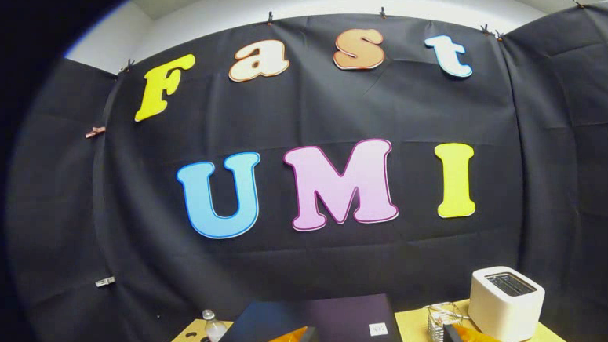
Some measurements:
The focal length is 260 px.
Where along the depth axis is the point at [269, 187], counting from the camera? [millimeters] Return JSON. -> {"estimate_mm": 873}
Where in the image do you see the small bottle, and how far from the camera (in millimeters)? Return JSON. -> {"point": [212, 325], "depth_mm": 467}
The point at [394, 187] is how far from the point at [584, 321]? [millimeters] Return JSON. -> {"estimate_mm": 1050}
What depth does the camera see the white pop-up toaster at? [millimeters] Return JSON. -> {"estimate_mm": 327}
